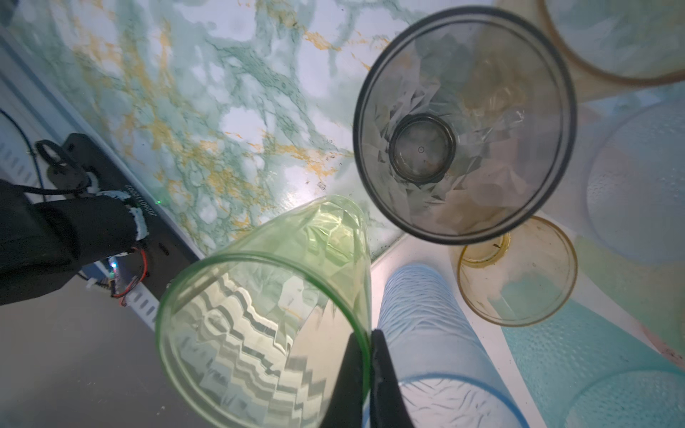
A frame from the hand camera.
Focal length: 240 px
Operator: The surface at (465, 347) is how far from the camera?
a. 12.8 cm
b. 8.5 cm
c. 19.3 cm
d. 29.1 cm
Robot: a
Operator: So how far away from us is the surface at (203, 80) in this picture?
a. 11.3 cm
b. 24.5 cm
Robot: b
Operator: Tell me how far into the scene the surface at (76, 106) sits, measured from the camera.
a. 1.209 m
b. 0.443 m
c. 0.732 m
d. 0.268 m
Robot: d
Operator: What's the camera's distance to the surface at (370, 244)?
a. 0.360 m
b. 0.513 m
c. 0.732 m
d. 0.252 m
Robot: d
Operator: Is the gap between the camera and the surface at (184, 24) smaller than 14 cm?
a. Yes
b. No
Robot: b
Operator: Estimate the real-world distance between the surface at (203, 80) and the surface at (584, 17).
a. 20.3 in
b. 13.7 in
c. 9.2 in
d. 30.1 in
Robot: b
